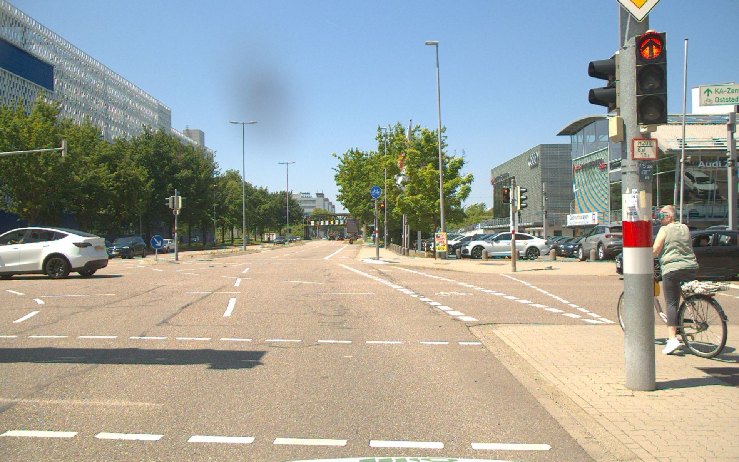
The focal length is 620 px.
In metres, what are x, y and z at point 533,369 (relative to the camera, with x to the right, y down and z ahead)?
(1.75, 1.50, 6.88)

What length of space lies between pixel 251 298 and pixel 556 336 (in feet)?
23.5

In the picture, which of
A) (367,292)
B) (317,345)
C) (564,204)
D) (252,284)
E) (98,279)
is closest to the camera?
(317,345)

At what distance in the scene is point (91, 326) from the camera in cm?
965

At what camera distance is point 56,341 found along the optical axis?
8367 millimetres

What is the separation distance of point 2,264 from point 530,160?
6756cm

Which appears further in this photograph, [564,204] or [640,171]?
[564,204]

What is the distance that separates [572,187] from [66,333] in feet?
239

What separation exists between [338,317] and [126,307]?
4.43 meters

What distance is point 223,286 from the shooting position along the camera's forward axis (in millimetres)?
16427

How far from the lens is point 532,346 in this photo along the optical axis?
8052 millimetres

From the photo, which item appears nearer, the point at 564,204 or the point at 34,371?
the point at 34,371

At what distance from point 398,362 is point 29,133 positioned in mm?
54119

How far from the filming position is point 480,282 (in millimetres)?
17706

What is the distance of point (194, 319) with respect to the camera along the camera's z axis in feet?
34.1

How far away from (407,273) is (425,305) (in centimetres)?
910

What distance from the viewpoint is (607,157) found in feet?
180

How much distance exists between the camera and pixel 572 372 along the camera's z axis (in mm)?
6632

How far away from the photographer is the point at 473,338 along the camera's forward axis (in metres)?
8.72

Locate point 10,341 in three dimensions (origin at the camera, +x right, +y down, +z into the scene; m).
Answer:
(-4.88, 1.46, 8.32)

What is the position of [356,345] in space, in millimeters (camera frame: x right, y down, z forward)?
(-244, 1474, 8160)

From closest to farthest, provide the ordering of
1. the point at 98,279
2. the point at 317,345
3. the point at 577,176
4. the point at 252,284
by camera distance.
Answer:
the point at 317,345, the point at 252,284, the point at 98,279, the point at 577,176

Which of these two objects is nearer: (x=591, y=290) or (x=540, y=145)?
(x=591, y=290)
